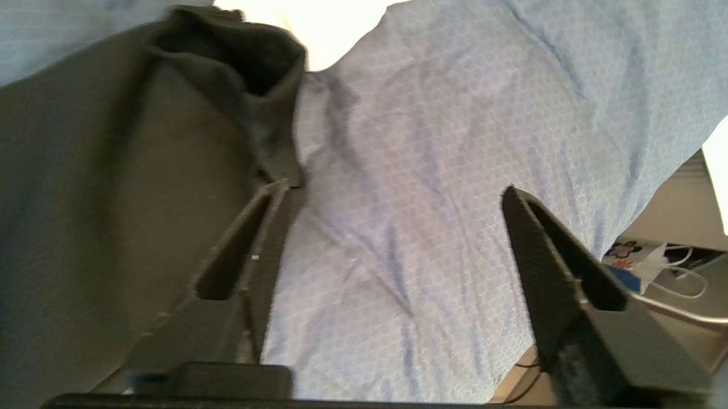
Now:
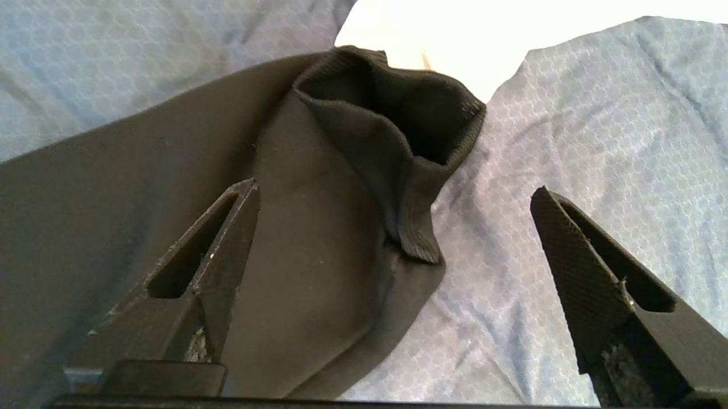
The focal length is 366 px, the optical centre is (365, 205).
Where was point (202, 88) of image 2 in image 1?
[84, 50]
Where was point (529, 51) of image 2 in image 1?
[392, 5]
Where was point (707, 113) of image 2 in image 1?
[560, 54]
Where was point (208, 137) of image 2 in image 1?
[94, 93]
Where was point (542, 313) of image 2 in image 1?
[414, 232]
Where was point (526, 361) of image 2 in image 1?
[404, 272]
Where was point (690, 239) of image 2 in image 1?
[548, 164]
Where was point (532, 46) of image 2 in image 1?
[396, 1]
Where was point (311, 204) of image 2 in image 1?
[197, 147]
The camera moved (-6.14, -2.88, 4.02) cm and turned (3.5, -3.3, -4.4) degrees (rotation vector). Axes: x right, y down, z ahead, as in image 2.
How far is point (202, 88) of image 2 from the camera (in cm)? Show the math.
Same point in image 1: (84, 50)
Lens distortion: small
With the camera's turn undone = (84, 50) rotated by (-3.5, 3.3, 4.4) degrees = (133, 62)
Parallax in x = 133 - 202 = -69 px
Pixels from centre = 133 - 365 = -232 px
Depth = (focal length * move right - pixels from centre * move ahead) / parallax = (366 * (-6.14) - (-232) * 4.02) / (-69) = (-2247.24 - (-932.64)) / (-69) = -1314.6 / (-69) = 19.1 cm
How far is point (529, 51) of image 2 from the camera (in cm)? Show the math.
Same point in image 1: (392, 5)
Lens distortion: small
With the camera's turn undone = (392, 5) rotated by (-3.5, 3.3, 4.4) degrees = (426, 35)
Parallax in x = 426 - 529 = -103 px
Pixels from centre = 426 - 365 = 61 px
Depth = (focal length * move right - pixels from centre * move ahead) / parallax = (366 * (-6.14) - 61 * 4.02) / (-103) = (-2247.24 - 245.22) / (-103) = -2492.46 / (-103) = 24.2 cm
